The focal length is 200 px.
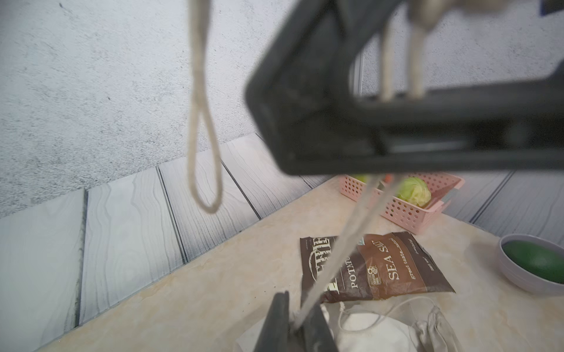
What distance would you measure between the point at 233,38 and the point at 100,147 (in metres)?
0.338

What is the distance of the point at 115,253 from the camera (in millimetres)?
394

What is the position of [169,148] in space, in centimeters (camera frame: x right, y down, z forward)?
(-25.9, -7.8, 43.0)

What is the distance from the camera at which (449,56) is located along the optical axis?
50.4cm

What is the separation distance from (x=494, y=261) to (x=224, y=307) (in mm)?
565

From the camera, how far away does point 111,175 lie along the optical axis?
0.375m

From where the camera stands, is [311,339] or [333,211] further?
[333,211]

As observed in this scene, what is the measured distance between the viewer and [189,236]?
0.485 metres

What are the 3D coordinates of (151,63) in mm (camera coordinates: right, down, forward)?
(-256, -216, 367)

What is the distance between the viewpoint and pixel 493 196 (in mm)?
509

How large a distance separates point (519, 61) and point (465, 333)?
0.528 metres

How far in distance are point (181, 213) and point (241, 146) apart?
21.2 cm

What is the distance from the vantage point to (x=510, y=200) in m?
0.489

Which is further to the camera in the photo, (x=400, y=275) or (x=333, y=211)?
(x=333, y=211)

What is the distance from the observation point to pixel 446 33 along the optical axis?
1.620ft

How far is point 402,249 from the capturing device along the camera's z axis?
416 mm

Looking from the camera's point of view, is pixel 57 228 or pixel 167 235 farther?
pixel 167 235
